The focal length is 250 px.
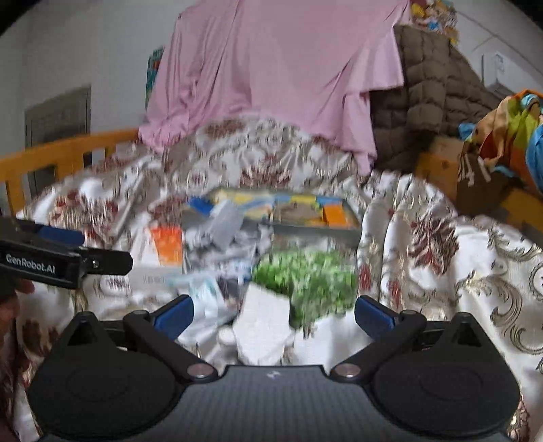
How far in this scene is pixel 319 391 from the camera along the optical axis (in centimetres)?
4.7

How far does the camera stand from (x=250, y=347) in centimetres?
21.3

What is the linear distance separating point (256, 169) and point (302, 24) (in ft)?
2.939

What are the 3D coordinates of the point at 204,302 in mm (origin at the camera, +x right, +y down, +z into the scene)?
(-78, 73, 266)

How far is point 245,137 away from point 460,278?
741mm

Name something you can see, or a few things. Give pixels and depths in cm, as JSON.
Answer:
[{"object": "wooden bed rail", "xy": [68, 153], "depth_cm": 52.1}, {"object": "white pot", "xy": [263, 326], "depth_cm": 23.9}]

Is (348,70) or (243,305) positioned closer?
(243,305)

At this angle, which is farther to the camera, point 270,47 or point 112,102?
point 112,102

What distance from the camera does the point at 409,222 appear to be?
475 mm

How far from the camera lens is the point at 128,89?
3.703ft

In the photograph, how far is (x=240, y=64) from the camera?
1010 millimetres

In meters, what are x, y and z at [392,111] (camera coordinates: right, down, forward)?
(0.441, -0.471, 0.786)

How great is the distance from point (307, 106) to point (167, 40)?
0.903m

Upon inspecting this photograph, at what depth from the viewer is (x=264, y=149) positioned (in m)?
0.773

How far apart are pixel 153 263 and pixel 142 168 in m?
0.379

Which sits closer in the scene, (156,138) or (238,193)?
(238,193)

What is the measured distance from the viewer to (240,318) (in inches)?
9.31

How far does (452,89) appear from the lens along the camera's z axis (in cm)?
62.4
